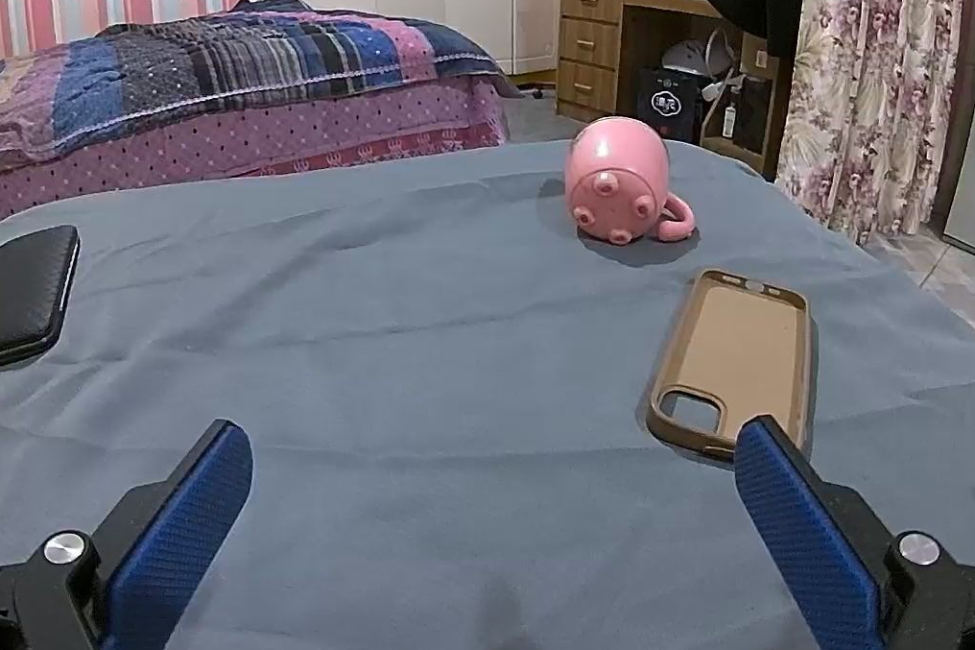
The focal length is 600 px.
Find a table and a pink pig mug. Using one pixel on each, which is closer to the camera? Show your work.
Table: at (393, 418), depth: about 26.1 cm
Pink pig mug: at (619, 197), depth: about 39.4 cm
Compare the depths: 26.1 < 39.4
Answer: table
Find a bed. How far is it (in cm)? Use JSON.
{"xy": [106, 130], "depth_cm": 93.6}
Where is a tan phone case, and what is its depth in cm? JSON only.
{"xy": [734, 360], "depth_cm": 29.2}
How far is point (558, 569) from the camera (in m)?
0.19
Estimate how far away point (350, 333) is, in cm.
31.6
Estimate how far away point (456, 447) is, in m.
0.24
